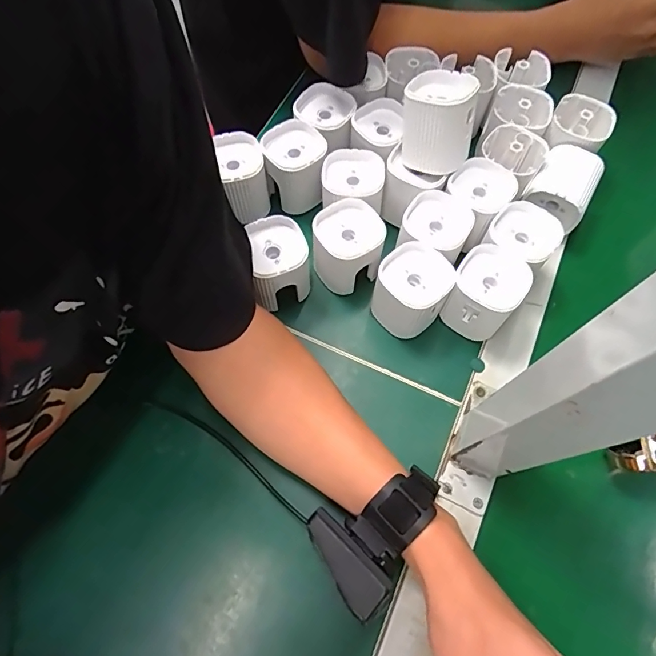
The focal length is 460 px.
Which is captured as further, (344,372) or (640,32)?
(640,32)

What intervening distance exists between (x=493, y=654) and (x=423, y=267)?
0.846 ft

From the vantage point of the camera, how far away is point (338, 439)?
310 mm

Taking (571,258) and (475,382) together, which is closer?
(475,382)

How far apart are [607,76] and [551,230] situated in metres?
0.34

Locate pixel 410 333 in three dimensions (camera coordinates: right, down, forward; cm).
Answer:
(7.1, 0.5, 39.5)

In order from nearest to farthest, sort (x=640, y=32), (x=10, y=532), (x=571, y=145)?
(x=10, y=532) < (x=571, y=145) < (x=640, y=32)

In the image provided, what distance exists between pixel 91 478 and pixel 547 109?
526mm

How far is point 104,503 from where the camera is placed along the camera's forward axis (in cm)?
36.7

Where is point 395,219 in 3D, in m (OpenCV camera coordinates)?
(0.063, -0.101, 0.425)

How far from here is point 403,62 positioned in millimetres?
460

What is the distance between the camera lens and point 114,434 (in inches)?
14.92

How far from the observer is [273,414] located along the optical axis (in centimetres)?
31.8

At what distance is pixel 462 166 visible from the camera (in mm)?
404

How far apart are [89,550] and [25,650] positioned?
2.64 inches

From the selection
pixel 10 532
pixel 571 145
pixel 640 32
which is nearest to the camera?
pixel 10 532

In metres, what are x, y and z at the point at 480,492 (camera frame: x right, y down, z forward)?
(0.118, 0.127, 0.352)

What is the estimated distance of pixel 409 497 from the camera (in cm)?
28.9

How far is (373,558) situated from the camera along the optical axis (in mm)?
290

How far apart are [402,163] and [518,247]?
127 mm

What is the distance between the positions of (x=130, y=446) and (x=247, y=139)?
11.23 inches

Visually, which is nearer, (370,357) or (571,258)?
(370,357)

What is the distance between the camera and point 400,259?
371mm
